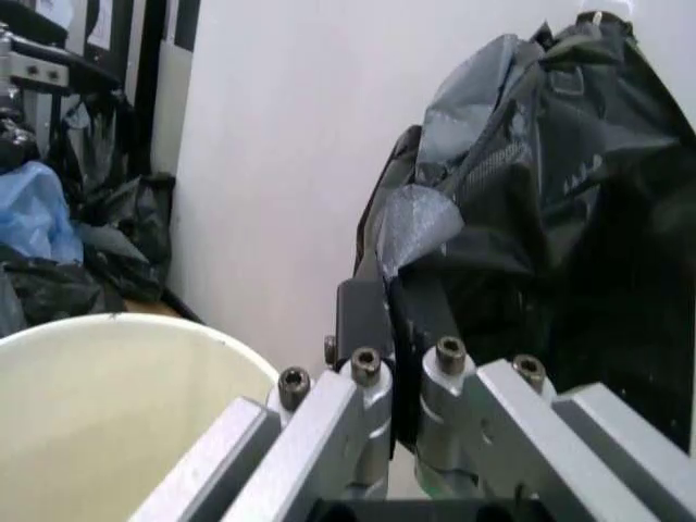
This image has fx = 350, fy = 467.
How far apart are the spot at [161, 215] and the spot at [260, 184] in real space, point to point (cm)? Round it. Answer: 29
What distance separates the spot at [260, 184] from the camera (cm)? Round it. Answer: 72
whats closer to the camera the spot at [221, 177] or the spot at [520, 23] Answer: spot at [520, 23]
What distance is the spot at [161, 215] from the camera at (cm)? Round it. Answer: 84
